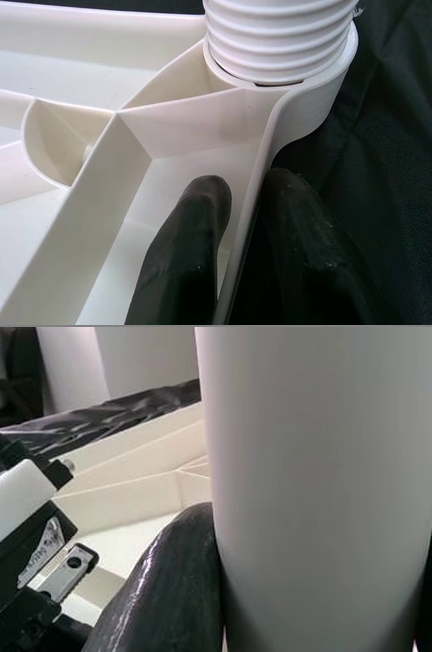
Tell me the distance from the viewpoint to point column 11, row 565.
about 14.0 centimetres

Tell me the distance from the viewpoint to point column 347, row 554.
about 6.2 centimetres

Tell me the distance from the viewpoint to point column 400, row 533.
about 6.2 centimetres

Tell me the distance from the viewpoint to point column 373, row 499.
about 6.0 centimetres

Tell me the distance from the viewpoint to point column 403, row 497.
about 6.1 centimetres

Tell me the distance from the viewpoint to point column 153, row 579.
about 6.8 centimetres

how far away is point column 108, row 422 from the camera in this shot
about 70.4 centimetres

